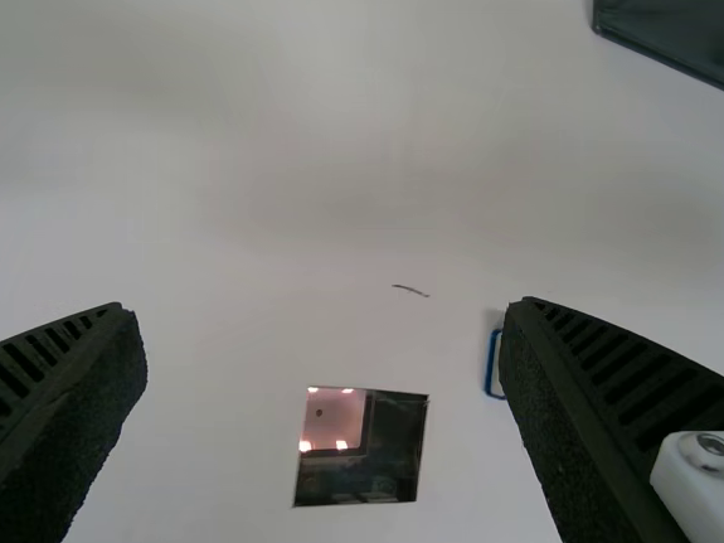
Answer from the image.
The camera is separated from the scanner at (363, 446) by 10 inches.
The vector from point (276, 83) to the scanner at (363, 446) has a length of 8 inches.
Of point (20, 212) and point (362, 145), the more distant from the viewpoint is point (362, 145).
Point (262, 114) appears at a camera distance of 9 inches.
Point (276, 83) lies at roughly 10 inches from the camera.
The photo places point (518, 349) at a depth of 4 inches.
